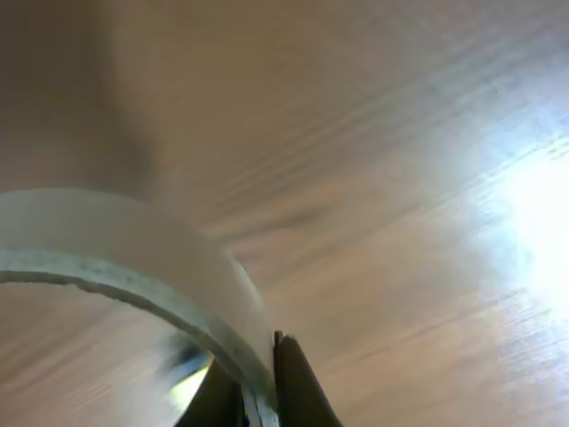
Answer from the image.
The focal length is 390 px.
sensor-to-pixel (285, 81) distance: 0.130 m
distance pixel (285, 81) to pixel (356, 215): 0.056 m
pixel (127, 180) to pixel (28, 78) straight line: 0.049 m
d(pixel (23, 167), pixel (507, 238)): 0.190 m
